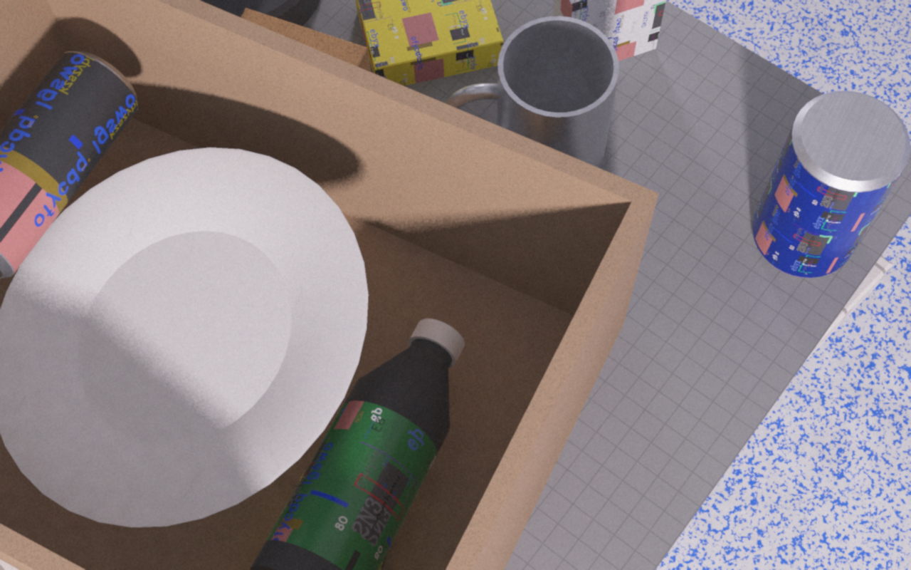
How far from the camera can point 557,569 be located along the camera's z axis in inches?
28.25

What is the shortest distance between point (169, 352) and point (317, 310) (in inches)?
3.47

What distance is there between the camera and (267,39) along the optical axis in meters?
0.671

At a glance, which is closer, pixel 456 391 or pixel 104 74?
pixel 104 74

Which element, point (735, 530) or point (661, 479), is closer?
point (661, 479)

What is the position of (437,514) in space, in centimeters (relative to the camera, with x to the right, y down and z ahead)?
(-1.1, 13.5, 72.9)

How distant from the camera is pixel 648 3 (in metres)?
0.814

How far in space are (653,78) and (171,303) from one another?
1.226 feet

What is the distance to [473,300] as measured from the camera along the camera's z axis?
78.7cm

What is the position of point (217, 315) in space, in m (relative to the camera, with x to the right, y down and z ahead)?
(-0.130, 0.017, 0.678)

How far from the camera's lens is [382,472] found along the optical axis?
0.647 meters

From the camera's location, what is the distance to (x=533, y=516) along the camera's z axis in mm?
731

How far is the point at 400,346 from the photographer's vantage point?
77.4 cm

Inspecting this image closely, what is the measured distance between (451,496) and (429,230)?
0.165 meters

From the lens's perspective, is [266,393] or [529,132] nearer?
[266,393]

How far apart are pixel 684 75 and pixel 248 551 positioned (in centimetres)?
43.3

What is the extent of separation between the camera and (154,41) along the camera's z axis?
729mm

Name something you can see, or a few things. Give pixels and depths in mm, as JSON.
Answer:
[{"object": "can", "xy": [829, 182], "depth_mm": 686}, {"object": "bottle", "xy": [369, 462], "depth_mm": 647}]
